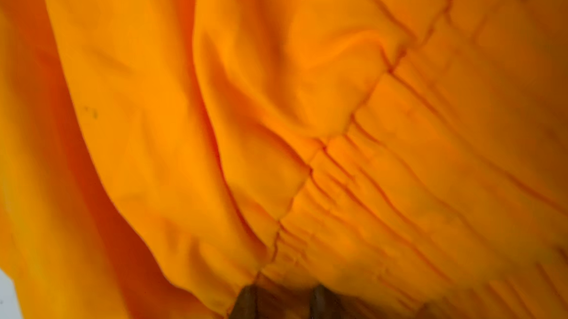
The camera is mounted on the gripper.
- Where does the orange cloth seen at x=378, y=61 sit, left or right, with respect to the gripper?
- Right.
